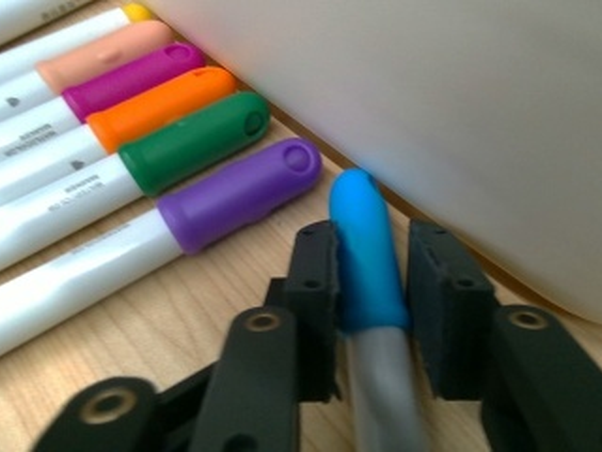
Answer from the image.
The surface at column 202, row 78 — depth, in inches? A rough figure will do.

Roughly 5 inches from the viewpoint.

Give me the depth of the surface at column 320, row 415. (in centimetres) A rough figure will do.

It's roughly 9 centimetres from the lens.

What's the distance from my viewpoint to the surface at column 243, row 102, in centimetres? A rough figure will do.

Looks like 13 centimetres.

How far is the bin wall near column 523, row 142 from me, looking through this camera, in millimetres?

68 millimetres, roughly.

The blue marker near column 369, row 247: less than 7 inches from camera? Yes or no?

yes

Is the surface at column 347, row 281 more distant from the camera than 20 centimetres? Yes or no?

no

